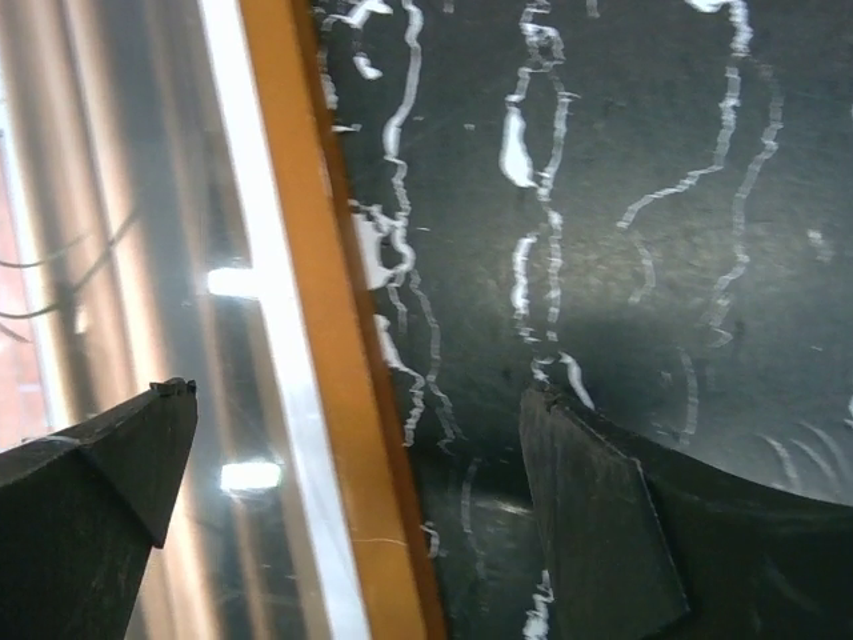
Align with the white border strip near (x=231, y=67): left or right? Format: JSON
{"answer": "left"}

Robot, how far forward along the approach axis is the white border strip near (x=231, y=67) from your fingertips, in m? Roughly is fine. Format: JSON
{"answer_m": 0.13}

